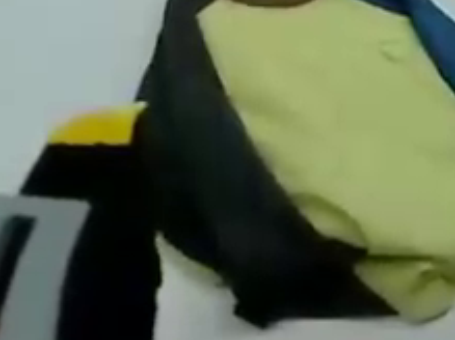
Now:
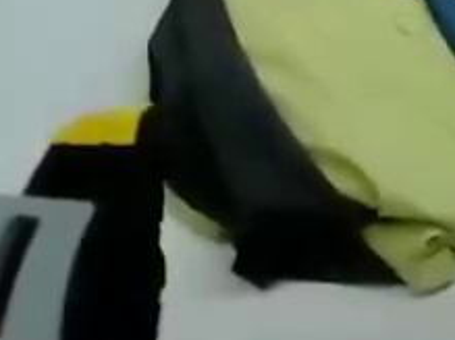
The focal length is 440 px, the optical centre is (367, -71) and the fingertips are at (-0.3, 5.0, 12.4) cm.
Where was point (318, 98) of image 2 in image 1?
[303, 140]
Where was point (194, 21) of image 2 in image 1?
[177, 70]
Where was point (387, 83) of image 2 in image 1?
[374, 116]
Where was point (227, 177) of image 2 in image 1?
[215, 226]
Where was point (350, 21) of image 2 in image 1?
[334, 53]
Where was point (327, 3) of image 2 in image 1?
[310, 36]
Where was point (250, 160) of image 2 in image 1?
[236, 210]
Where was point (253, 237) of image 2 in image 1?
[249, 284]
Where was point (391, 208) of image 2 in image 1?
[380, 247]
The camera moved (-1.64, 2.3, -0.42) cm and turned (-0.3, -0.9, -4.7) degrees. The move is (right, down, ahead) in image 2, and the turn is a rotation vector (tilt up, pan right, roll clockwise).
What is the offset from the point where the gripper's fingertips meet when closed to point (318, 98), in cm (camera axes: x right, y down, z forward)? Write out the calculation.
Same point in image 1: (303, 140)
Lens distortion: too large to triangulate
Depth by eye ~ 26.1 cm
Right of the camera ~ -3.0 cm
Down from the camera ~ 10.7 cm
From the fingertips = (right, down, depth) - fingertips = (-3.0, 10.7, 26.1) - (-0.3, 5.0, 12.4) = (-2.7, 5.7, 13.7) cm
Between the fingers? no
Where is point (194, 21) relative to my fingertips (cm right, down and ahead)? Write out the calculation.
Same point in image 1: (177, 70)
Lens distortion: too large to triangulate
Depth by eye ~ 26.8 cm
Right of the camera ~ -11.3 cm
Down from the camera ~ 6.1 cm
From the fingertips = (right, down, depth) - fingertips = (-11.3, 6.1, 26.8) - (-0.3, 5.0, 12.4) = (-11.0, 1.1, 14.4) cm
Between the fingers? no
